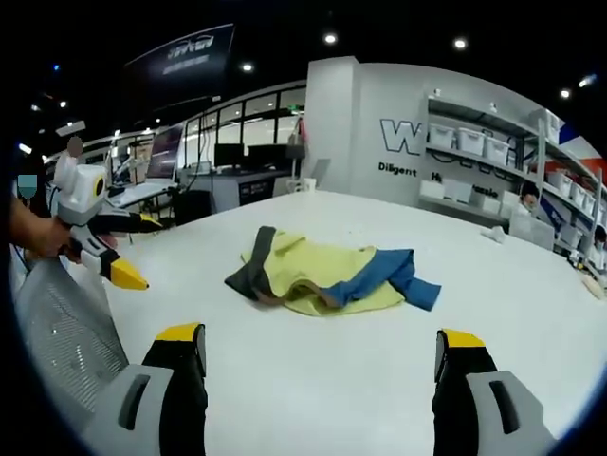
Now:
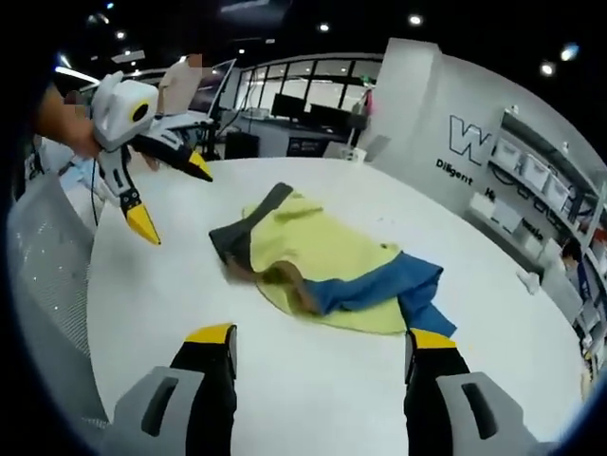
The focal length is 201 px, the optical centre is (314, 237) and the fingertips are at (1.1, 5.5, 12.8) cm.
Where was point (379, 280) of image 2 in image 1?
[370, 273]
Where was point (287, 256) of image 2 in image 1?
[300, 276]
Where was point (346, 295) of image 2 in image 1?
[352, 290]
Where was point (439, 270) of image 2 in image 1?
[410, 251]
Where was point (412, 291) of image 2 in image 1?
[396, 273]
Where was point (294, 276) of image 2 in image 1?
[313, 287]
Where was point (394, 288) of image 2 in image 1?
[382, 275]
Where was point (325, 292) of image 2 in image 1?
[338, 292]
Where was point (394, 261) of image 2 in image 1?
[374, 258]
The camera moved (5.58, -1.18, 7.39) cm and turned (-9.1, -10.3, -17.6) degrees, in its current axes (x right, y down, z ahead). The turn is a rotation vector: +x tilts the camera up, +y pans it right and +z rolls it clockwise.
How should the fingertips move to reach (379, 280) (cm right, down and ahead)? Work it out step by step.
Match in image 1: (370, 273)
Lens distortion: too large to triangulate
Depth by eye ~ 26.6 cm
Right of the camera ~ 9.1 cm
Down from the camera ~ 6.1 cm
Offset = (right, down, depth) - fingertips = (9.1, 6.1, 26.6) - (1.1, 5.5, 12.8) = (8.0, 0.6, 13.8) cm
Would closing now pinch that exact spot? no
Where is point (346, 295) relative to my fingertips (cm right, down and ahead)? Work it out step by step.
Match in image 1: (352, 290)
Lens distortion: small
With the camera's turn undone = (352, 290) rotated by (9.1, 10.3, 17.6) degrees = (375, 273)
Parallax in x = 375 - 346 = 29 px
Pixels from centre = 375 - 314 = 61 px
Depth = (focal length * move right - pixels from centre * move ahead) / parallax = (201 * 5.58 - 61 * 7.39) / 29 = (1121.58 - 450.79) / 29 = 670.79 / 29 = 23.1 cm
Right of the camera ~ 3.8 cm
Down from the camera ~ 7.0 cm
Offset = (right, down, depth) - fingertips = (3.8, 7.0, 23.1) - (1.1, 5.5, 12.8) = (2.7, 1.5, 10.3) cm
Would closing now pinch that exact spot? no
